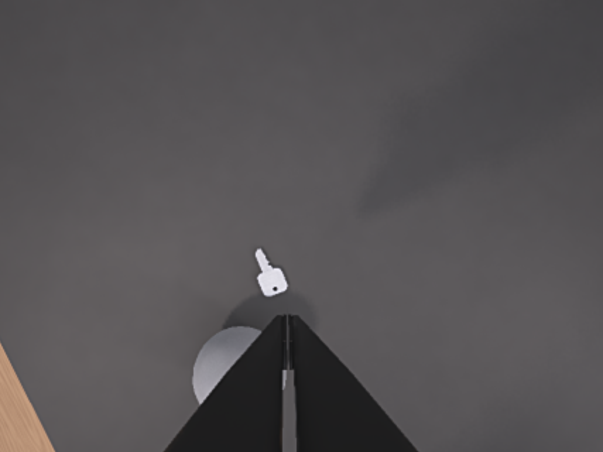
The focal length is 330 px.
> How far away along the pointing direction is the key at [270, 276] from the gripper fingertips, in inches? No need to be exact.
4 in.
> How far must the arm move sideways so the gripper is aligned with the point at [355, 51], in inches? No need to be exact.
Right by 2 in.
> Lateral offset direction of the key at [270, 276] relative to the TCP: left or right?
Left.
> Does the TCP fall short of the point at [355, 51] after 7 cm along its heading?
Yes.
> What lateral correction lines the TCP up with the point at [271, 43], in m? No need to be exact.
Left by 0.01 m.
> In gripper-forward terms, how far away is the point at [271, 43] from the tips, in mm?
100 mm.
